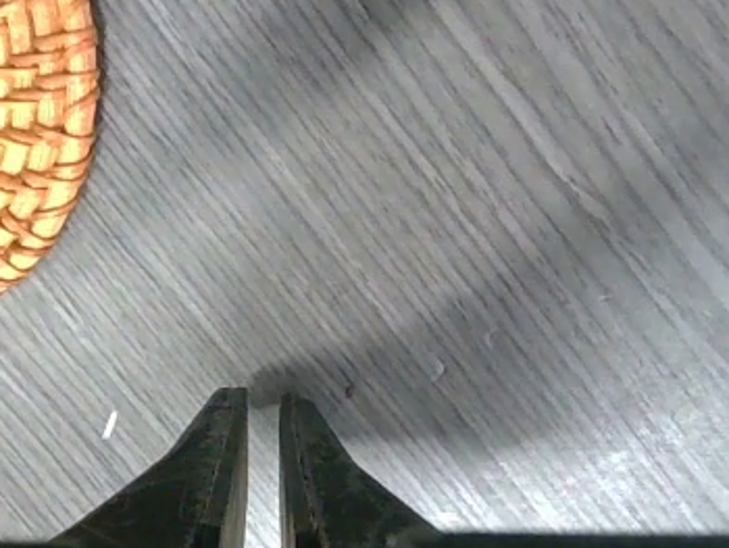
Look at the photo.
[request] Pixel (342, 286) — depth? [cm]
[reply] 14.1 cm
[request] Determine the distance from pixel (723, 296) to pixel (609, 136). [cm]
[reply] 3.0 cm
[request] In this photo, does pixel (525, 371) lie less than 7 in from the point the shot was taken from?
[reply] Yes
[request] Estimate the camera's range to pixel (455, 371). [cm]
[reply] 14.1 cm
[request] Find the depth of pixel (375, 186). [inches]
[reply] 5.3 in
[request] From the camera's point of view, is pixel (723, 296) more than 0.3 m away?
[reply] No
